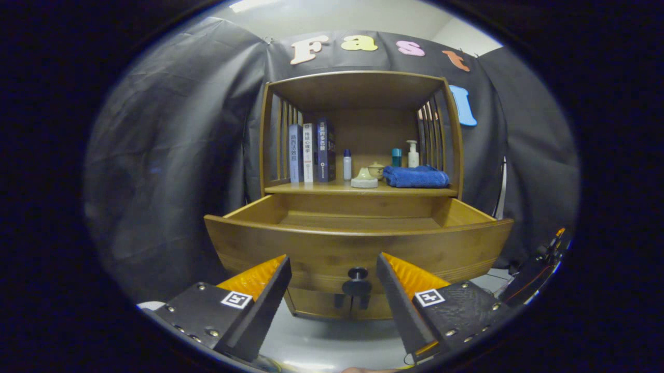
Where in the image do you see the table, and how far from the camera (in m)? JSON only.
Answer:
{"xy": [321, 188], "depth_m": 0.463}

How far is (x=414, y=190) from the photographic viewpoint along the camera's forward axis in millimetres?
413

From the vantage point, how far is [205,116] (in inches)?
18.11

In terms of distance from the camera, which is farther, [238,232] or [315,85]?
[315,85]

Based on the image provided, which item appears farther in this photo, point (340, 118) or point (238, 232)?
point (340, 118)

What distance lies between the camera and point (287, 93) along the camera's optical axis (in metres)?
0.468

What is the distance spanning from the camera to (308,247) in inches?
8.37

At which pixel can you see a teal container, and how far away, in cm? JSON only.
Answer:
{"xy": [396, 157], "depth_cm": 61.3}

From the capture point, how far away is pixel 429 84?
1.148ft

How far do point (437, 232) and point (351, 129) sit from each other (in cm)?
64.9

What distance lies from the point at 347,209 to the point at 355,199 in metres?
0.047

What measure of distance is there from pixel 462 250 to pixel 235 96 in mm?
1026

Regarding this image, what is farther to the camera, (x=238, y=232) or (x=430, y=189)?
(x=430, y=189)

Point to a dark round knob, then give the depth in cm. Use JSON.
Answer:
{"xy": [358, 273], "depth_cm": 20.6}

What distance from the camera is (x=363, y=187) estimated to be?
0.451 m

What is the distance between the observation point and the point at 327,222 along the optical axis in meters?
0.503

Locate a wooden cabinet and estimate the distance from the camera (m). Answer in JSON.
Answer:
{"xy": [358, 155], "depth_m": 0.722}

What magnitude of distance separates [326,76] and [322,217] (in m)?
0.501

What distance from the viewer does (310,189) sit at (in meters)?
0.455

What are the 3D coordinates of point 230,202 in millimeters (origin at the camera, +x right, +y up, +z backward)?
(-502, -49, -708)

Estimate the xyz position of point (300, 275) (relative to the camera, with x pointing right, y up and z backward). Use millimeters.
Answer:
(-52, -144, -229)

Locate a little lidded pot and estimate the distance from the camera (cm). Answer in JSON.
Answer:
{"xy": [376, 170], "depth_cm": 61.4}
